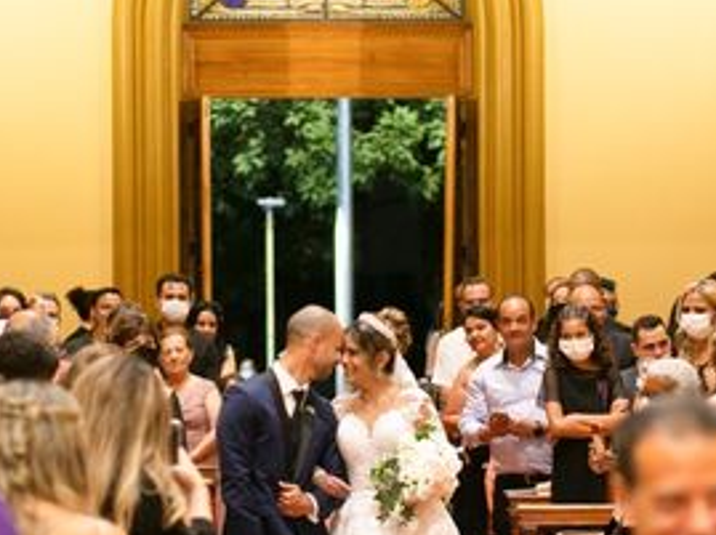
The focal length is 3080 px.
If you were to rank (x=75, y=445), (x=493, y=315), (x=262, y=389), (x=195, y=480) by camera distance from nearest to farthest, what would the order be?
(x=75, y=445) → (x=195, y=480) → (x=262, y=389) → (x=493, y=315)

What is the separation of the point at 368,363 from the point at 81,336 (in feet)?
16.6

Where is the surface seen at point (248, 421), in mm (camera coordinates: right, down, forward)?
(-421, 595, 11862)

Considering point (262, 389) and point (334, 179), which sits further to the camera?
point (334, 179)

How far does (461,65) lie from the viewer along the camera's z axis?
23171mm

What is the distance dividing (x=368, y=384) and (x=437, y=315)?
12554 millimetres

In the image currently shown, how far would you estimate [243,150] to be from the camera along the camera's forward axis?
26536mm

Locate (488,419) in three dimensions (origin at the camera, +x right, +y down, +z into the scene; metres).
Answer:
(0.67, 0.78, 15.76)

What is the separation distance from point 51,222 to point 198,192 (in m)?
1.10

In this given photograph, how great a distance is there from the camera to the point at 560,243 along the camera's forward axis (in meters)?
22.9

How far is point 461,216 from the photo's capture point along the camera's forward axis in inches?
909

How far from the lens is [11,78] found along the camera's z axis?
22780 mm

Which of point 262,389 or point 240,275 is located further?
point 240,275

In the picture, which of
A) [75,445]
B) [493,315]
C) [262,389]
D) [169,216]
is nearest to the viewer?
[75,445]

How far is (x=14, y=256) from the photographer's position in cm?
2269

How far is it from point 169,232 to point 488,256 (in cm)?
237

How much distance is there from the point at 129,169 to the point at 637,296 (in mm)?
3881

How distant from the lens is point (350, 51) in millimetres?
23157

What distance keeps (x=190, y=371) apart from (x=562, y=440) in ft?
10.4

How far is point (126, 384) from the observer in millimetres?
8279

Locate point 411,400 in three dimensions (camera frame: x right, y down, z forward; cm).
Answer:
(21, 53, 1221)

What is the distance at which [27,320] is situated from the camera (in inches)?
492

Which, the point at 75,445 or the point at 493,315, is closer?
the point at 75,445
